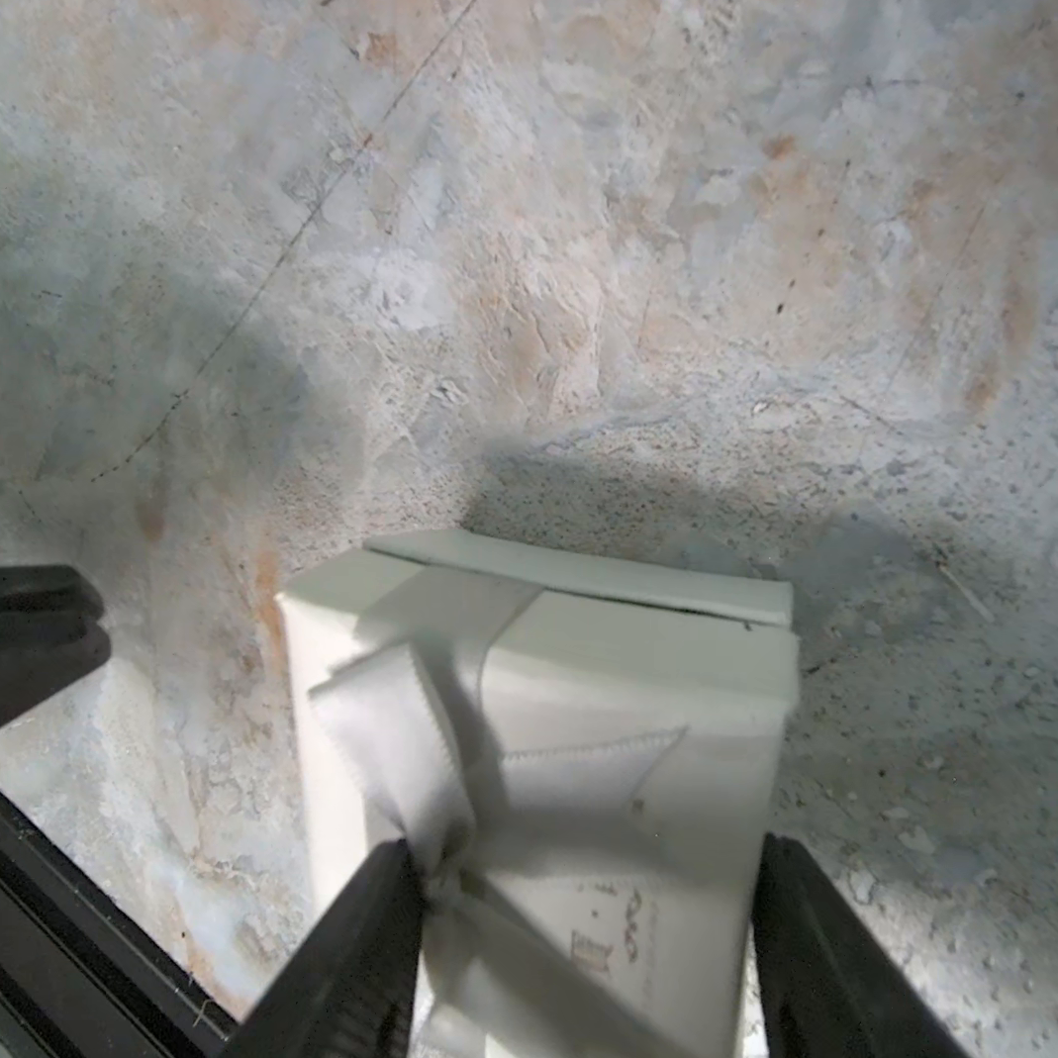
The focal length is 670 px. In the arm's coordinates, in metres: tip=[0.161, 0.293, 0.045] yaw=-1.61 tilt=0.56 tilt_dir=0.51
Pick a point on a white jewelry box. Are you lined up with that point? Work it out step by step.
White jewelry box: at (595, 734)
Spot straight below the gripper: (578, 880)
Error right in the picture: about 0.005 m
Error up in the picture: about 0.022 m
Picture right, in the arm's axes = (cos(yaw), sin(yaw)) = (cos(-1.61), sin(-1.61)) = (-0.039, -0.999)
Picture up, in the arm's axes = (-sin(yaw), cos(yaw)) = (0.999, -0.039)
Move = error right * picture right + error up * picture up = 0.005 * (-0.039, -0.999) + 0.022 * (0.999, -0.039) = (0.022, -0.006) m
Goal = tip + move = (0.161, 0.293) + (0.022, -0.006) = (0.183, 0.287) m
Length of the move = sqrt(0.022^2 + (-0.006)^2) = 0.023 m
Lined up (within 0.02 m)? 0.023 >= 0.02, so no
